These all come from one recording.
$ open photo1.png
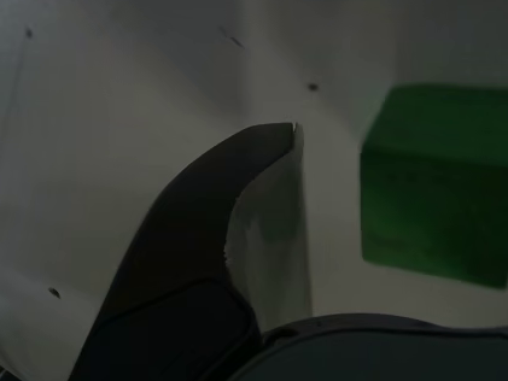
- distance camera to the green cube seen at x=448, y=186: 10 centimeters.
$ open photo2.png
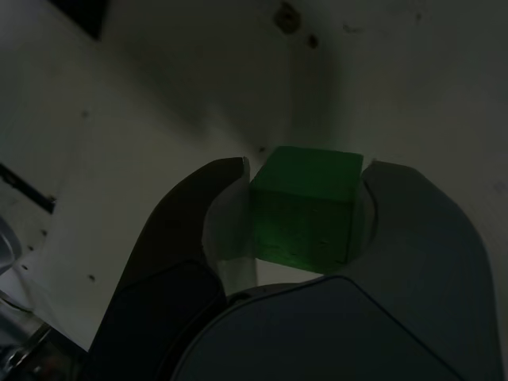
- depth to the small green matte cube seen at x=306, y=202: 11 centimeters.
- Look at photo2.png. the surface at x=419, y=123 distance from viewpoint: 13 centimeters.
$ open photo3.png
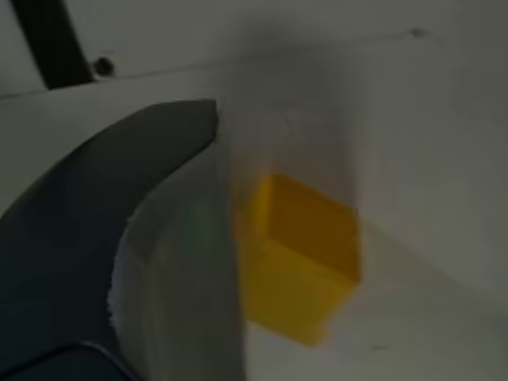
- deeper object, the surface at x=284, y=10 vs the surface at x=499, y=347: The surface at x=499, y=347.
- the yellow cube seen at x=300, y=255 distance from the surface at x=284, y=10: 8 centimeters.
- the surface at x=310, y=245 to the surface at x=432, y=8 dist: 9 centimeters.
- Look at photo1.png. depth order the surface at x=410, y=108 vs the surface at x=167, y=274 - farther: The surface at x=410, y=108.
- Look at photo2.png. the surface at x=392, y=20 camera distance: 12 centimeters.
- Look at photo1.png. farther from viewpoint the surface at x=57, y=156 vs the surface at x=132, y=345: The surface at x=57, y=156.
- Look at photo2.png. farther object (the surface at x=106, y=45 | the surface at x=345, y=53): The surface at x=106, y=45.
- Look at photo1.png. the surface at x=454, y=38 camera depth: 13 centimeters.
